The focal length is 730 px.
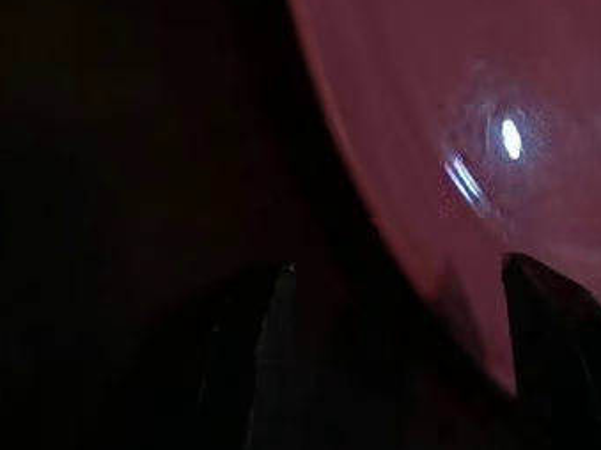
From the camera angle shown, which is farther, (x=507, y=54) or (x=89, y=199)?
(x=507, y=54)

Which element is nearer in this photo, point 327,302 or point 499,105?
point 327,302

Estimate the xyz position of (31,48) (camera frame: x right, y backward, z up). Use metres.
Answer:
(-0.036, -0.097, 0.024)

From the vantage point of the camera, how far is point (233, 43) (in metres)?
0.11

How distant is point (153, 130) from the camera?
0.339 ft

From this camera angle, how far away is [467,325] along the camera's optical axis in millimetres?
119

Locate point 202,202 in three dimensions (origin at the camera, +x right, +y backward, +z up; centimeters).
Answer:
(-1.4, -10.2, 0.3)

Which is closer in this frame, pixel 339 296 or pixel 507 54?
pixel 339 296

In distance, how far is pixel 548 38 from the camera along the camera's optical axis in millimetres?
173

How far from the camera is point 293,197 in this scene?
110mm

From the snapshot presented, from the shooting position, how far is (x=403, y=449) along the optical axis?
12.4 centimetres

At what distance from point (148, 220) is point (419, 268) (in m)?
0.04

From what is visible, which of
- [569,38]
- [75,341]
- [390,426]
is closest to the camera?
[75,341]

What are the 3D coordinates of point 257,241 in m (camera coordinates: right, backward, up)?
(-0.006, -0.104, -0.002)

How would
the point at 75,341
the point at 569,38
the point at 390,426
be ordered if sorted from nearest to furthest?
the point at 75,341
the point at 390,426
the point at 569,38

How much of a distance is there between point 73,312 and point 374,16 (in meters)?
0.08

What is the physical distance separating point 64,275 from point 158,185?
0.059ft

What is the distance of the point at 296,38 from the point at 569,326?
2.30 inches

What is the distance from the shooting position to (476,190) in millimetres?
143

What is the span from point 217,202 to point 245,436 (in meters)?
0.04

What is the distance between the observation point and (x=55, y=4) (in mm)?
100

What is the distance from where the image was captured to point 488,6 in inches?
6.26

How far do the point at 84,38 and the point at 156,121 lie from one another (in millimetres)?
15
